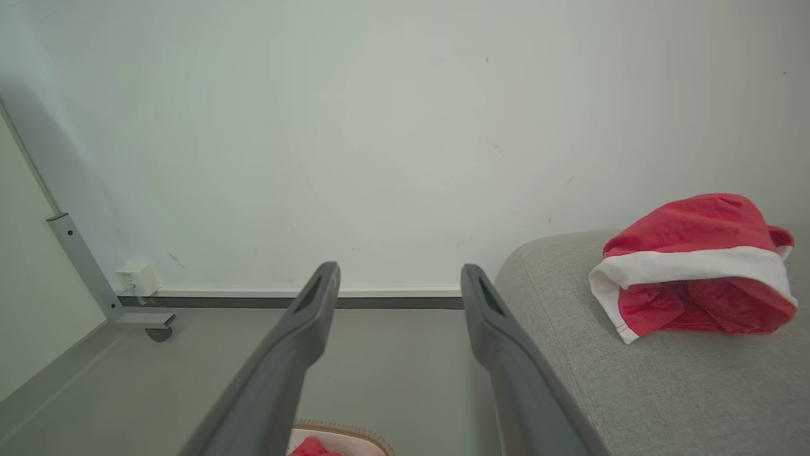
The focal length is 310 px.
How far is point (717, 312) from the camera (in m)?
0.247
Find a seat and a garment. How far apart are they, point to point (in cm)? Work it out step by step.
Seat: pixel (633, 392), depth ≈ 23.9 cm
Garment: pixel (696, 272), depth ≈ 22.4 cm
Offset in the image plane ≈ 10.4 cm
Depth offset = 23.9 - 22.4 = 1.5 cm
Straight-line distance = sqrt(offset in the image plane^2 + depth offset^2) = sqrt(10.4^2 + 1.5^2) = 10.5 cm
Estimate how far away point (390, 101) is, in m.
0.629
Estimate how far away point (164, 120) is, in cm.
70.2
